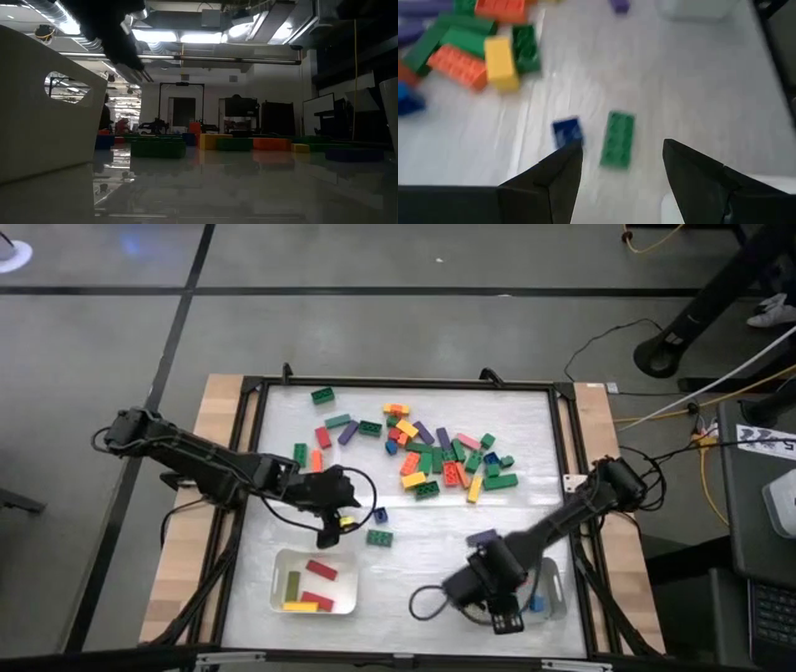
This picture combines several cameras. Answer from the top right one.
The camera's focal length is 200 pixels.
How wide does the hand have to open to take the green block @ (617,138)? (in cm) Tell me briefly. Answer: I'd put it at 3.2 cm.
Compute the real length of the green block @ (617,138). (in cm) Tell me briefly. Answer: Best guess, 6.6 cm.
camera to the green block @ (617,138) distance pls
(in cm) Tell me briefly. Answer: 23.1 cm or so.
